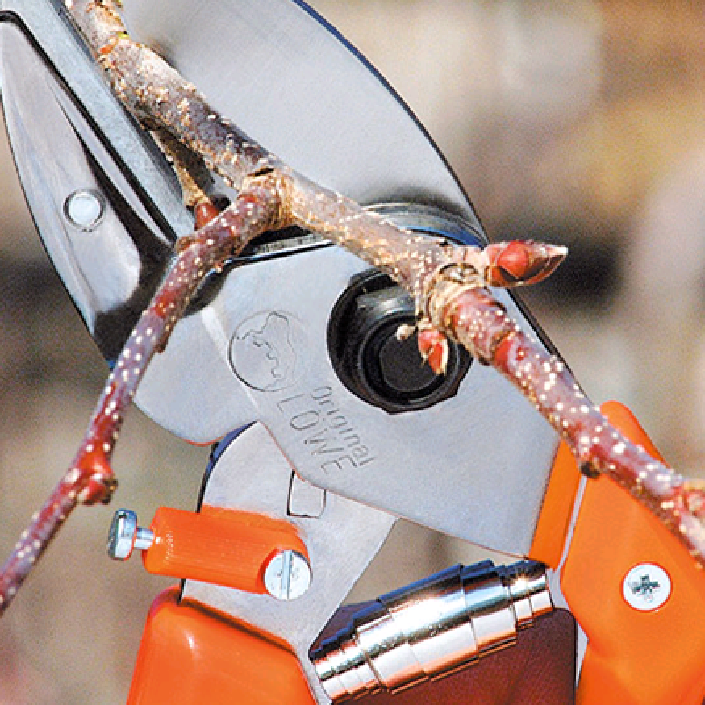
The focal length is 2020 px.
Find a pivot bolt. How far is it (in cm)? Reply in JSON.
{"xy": [386, 349], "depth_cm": 23.0}
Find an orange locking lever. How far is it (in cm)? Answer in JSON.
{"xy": [216, 549], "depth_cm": 22.9}
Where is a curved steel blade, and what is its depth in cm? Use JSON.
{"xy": [289, 287], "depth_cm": 22.9}
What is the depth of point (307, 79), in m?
0.232
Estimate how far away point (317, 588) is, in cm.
23.3
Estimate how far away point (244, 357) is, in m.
0.229
